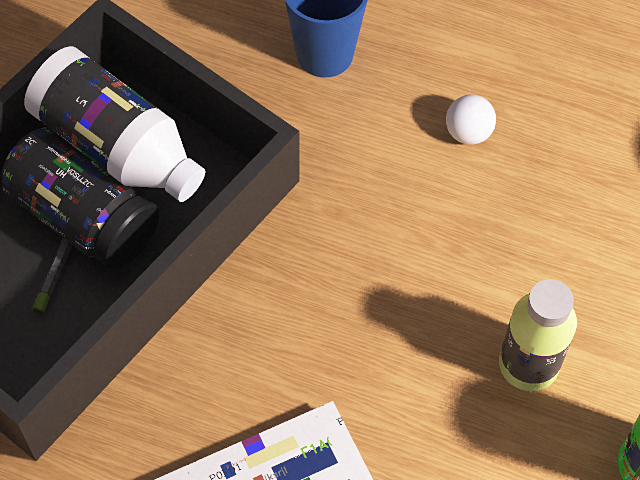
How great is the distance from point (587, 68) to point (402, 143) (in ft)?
0.57

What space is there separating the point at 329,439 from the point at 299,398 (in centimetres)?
4.8

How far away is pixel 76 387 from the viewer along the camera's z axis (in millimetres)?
1029

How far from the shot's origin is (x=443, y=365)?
42.78 inches

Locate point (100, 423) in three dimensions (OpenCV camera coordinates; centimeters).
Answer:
(-16.0, 13.4, 106.3)

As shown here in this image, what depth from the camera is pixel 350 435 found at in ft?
3.42

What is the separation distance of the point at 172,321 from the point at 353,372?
0.14 m

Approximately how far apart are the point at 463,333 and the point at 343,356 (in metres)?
0.09

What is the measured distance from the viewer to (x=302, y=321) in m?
1.10

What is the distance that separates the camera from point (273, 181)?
1111 mm

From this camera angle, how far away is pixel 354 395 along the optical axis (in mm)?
1075

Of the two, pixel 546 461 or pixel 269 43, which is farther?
pixel 269 43

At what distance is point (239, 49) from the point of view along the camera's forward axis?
3.997ft

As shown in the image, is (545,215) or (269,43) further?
(269,43)

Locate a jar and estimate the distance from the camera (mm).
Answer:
(79, 199), 1075 mm

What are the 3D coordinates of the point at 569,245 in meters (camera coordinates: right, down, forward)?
(0.194, 0.004, 1.135)

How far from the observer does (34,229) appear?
1.13 meters

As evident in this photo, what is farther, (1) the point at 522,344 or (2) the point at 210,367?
(2) the point at 210,367
